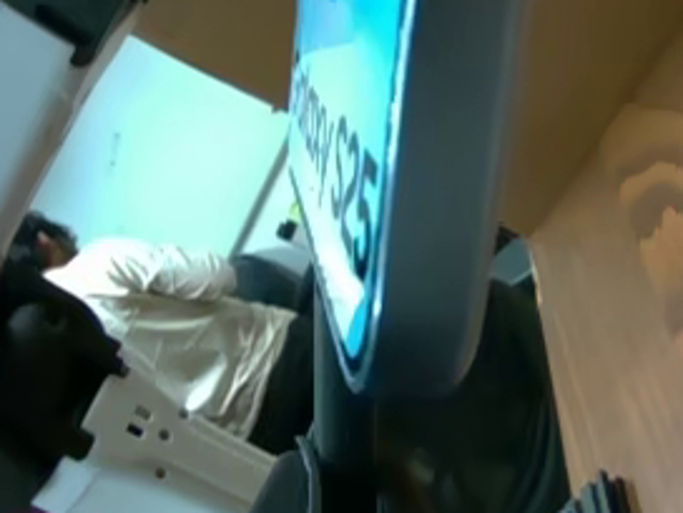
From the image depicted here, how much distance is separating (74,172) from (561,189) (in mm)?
2358

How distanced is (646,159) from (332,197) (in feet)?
2.416

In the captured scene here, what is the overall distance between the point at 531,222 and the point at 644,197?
220mm

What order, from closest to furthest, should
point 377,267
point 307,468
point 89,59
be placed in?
point 377,267 → point 307,468 → point 89,59

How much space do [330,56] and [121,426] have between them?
1.100 ft

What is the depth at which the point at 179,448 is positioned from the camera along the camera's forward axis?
38.9 cm

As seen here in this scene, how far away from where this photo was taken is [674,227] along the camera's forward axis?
655mm

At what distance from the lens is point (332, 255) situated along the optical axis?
0.067 m

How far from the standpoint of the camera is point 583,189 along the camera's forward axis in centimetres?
85.4

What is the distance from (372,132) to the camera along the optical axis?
0.176 ft

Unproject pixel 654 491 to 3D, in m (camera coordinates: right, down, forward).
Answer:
(0.207, 0.155, 0.551)

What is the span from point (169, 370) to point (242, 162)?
1161mm

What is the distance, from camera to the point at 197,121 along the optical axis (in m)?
2.821

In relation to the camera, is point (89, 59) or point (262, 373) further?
point (262, 373)

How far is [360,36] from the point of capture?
0.197 ft

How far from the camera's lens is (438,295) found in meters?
0.053

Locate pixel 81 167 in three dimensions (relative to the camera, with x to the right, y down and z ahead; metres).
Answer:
(-0.931, -0.322, 2.908)

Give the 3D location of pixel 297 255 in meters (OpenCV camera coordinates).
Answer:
(-0.131, -0.008, 2.443)

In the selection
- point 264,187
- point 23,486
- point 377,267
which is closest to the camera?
point 377,267

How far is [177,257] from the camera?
2.028 meters

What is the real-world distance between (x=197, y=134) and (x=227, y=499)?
2549 millimetres

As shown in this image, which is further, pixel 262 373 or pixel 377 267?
pixel 262 373
